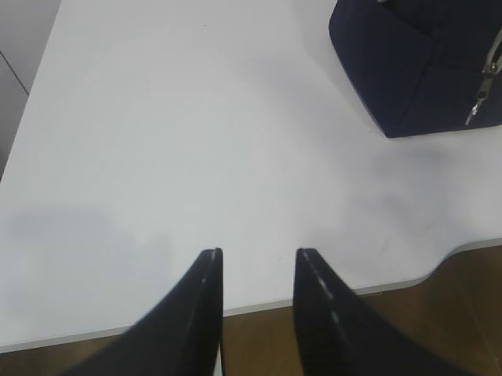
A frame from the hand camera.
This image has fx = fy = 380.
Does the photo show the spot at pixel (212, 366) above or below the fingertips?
below
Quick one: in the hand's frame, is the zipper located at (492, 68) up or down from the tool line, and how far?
3.9 cm up
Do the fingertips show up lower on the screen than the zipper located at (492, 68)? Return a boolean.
true
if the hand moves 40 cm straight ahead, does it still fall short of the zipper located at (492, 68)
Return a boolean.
false
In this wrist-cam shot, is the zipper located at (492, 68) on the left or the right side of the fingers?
right
